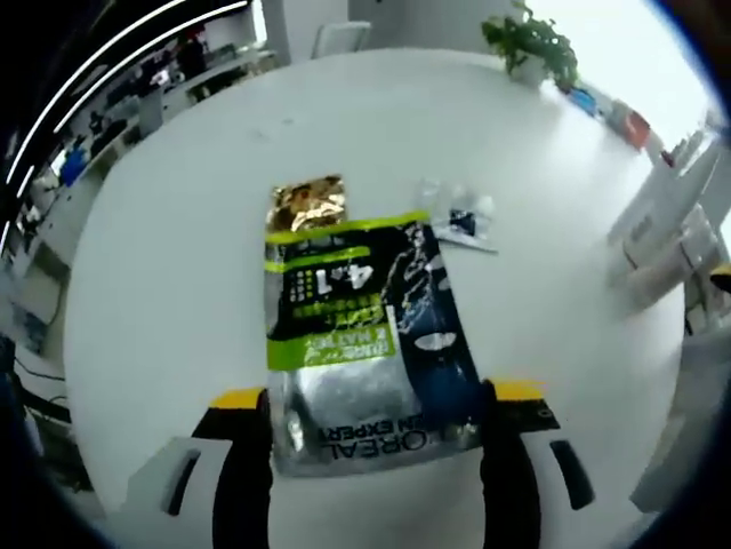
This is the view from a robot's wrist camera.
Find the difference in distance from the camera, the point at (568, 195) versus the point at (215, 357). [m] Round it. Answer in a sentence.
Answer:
The difference in camera distance, the point at (568, 195) minus the point at (215, 357), is 0.07 metres.
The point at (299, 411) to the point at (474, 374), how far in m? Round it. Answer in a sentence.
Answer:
The distance of the point at (299, 411) from the point at (474, 374) is about 0.10 metres.
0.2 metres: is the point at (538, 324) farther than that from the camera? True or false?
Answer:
False
